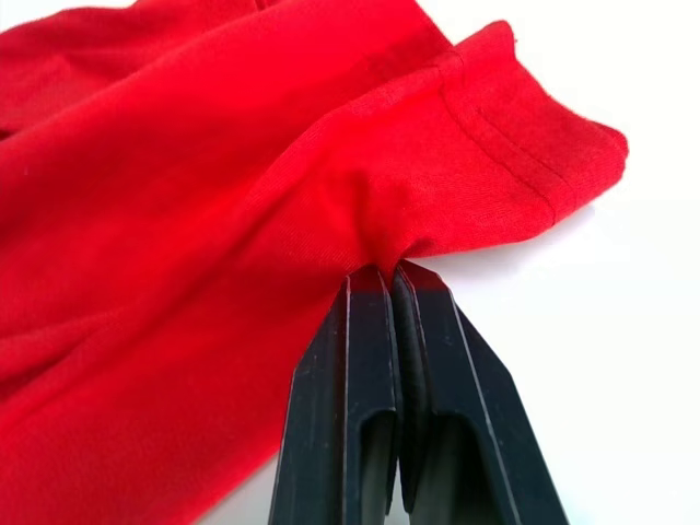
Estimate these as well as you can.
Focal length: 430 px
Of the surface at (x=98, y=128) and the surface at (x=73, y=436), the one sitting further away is the surface at (x=98, y=128).
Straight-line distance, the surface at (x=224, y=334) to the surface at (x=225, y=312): 0.5 cm.
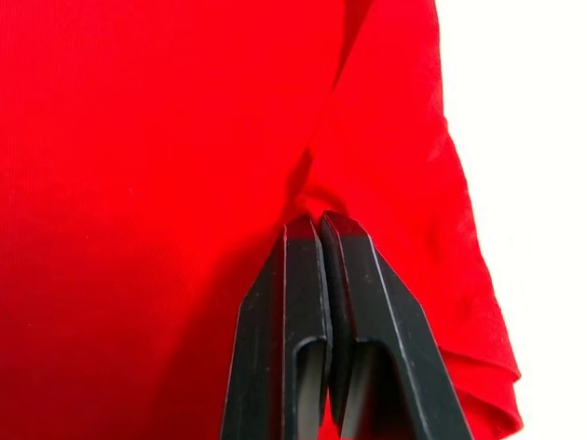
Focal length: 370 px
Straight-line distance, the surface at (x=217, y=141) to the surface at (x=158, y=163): 1.8 cm.
